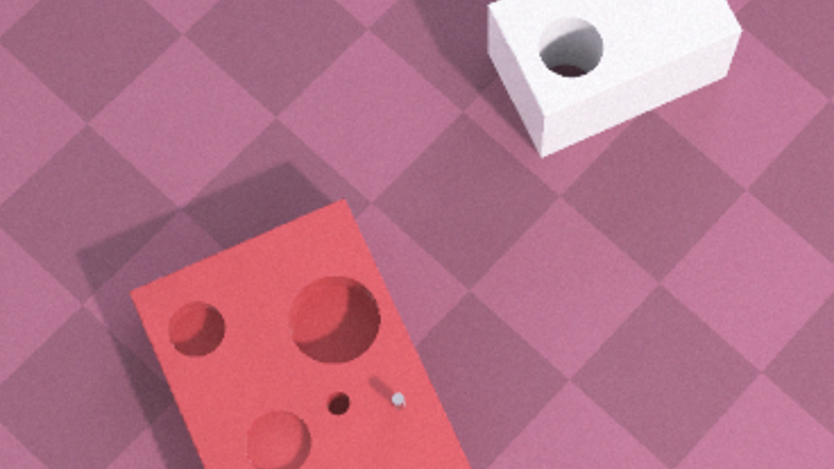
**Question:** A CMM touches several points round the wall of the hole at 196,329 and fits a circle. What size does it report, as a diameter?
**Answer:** approximately 2.0 centimetres

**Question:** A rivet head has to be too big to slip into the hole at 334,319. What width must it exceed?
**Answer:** approximately 3.2 centimetres

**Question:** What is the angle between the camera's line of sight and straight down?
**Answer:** approximately 17°

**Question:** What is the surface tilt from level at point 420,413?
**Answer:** approximately 0°

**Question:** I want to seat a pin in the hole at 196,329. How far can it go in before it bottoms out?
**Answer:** approximately 0.9 centimetres

